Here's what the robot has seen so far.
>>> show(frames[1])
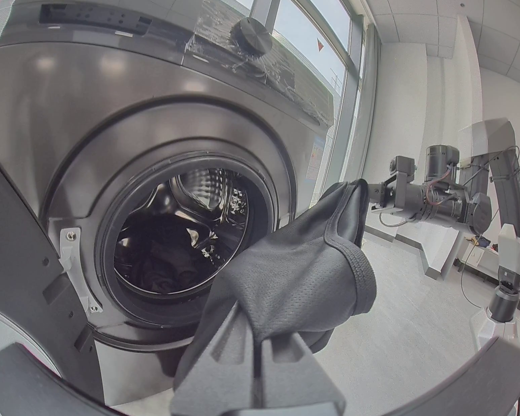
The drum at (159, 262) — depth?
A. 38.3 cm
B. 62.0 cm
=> A
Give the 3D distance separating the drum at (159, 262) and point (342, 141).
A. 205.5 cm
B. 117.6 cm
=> A
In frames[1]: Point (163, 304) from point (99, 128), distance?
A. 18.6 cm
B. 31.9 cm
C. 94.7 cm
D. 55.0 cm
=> B
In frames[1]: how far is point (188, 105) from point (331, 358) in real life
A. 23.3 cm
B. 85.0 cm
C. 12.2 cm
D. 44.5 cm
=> B
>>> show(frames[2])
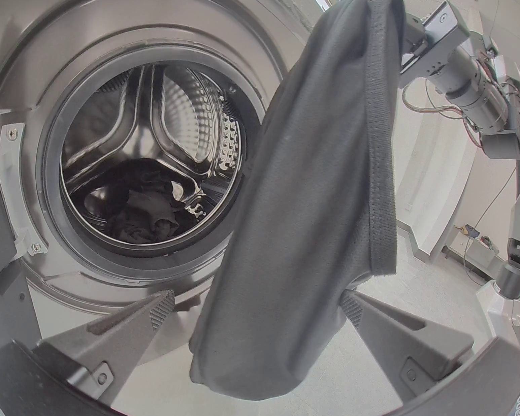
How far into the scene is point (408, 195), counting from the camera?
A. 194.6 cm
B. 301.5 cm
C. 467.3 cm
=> A
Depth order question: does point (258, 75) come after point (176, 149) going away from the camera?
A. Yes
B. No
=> B
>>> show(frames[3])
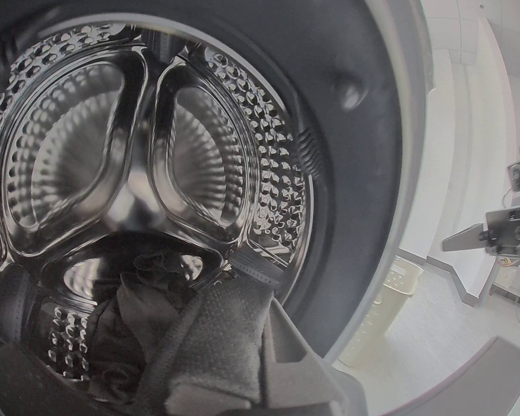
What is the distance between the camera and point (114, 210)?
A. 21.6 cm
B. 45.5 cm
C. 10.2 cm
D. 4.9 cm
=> A
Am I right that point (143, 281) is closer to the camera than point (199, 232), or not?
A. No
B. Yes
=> B
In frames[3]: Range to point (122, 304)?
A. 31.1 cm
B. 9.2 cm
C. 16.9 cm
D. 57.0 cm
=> C
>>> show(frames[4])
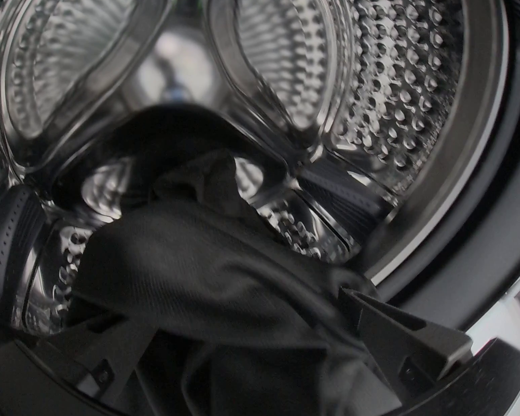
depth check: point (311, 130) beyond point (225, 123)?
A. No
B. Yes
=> B
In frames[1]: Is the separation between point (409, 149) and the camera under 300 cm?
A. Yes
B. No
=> A
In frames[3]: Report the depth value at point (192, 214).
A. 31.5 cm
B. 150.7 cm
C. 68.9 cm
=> A
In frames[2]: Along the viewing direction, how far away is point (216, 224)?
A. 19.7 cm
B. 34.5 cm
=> B
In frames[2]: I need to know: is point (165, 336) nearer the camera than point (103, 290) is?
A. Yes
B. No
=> B
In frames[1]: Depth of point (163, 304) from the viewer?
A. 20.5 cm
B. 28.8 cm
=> B
